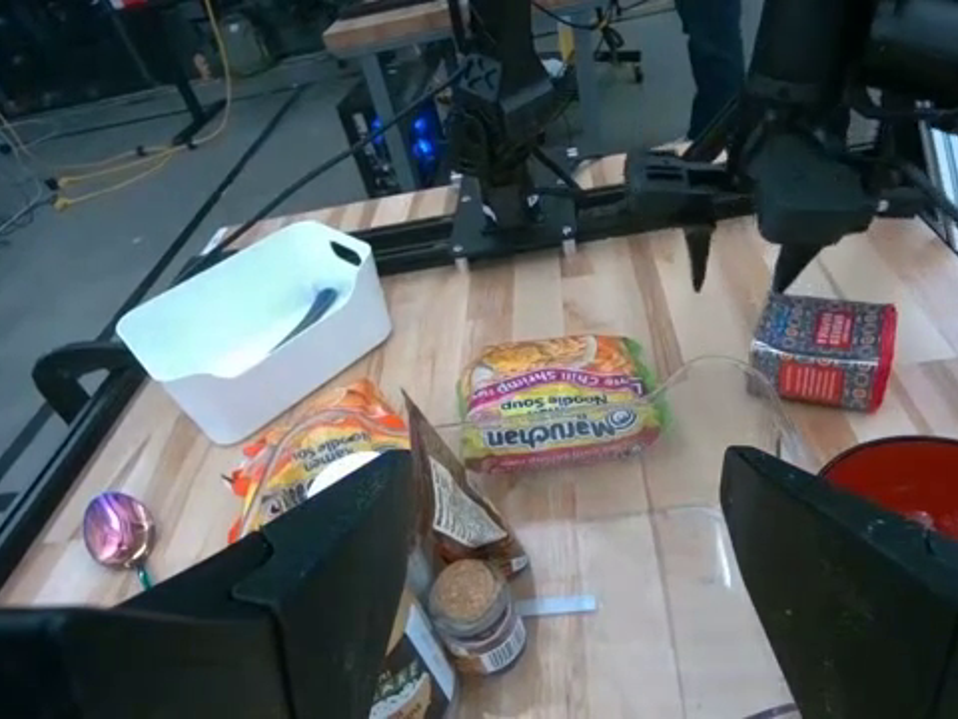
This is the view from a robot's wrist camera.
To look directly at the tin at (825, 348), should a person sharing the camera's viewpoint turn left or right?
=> Right.
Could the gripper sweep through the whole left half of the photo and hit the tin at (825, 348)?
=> No.
